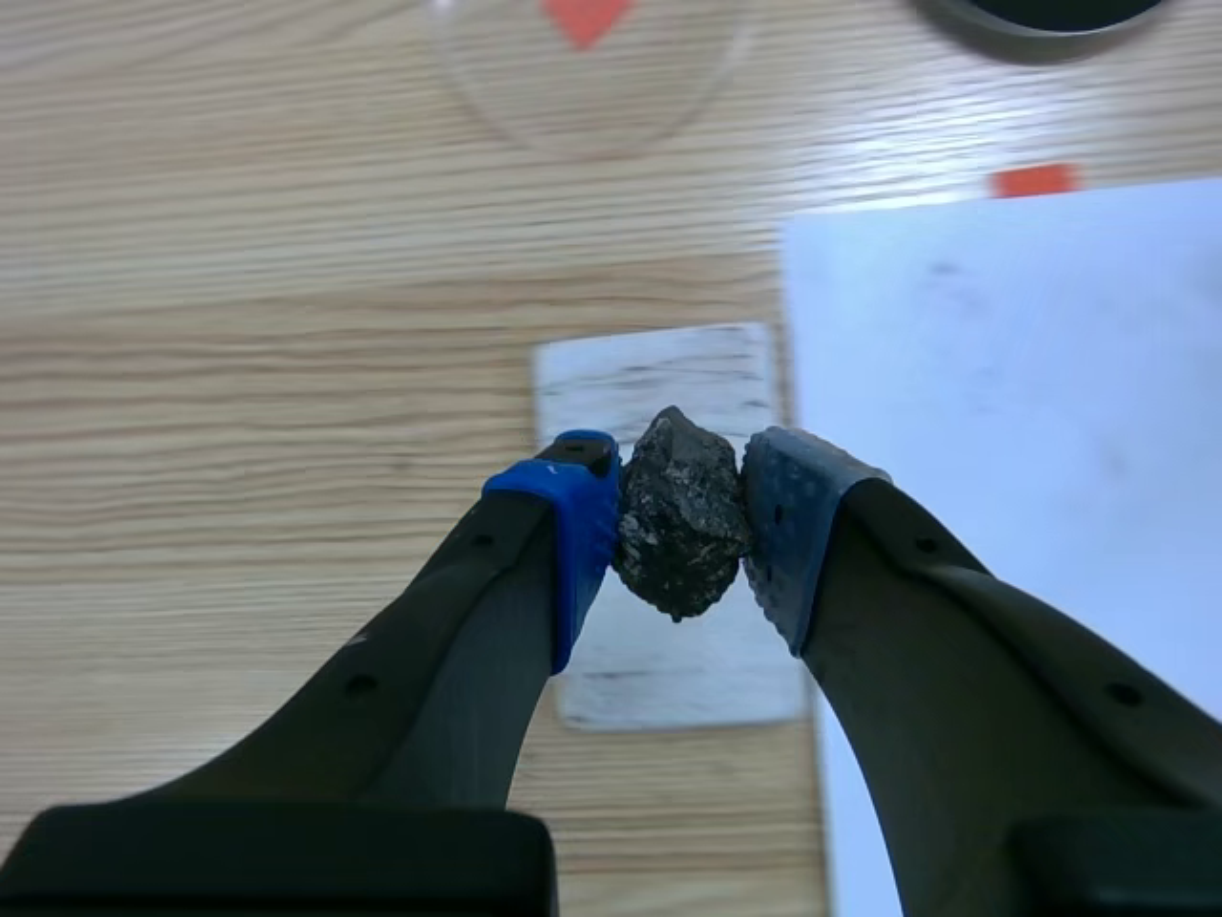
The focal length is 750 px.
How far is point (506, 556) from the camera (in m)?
0.10
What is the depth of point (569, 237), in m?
0.21
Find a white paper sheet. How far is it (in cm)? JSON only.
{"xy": [1016, 354], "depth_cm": 19.2}
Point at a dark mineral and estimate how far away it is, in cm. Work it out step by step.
Location: (684, 533)
Edges: (632, 590), (729, 445)
Span in pixels = sqrt((729 - 632)^2 + (590 - 445)^2) = 174 px
Physical span ≈ 3.2 cm
Distance = focal length * physical span / span in pixels = 750 * 3.2 / 174 = 13.8 cm
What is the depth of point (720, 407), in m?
0.19
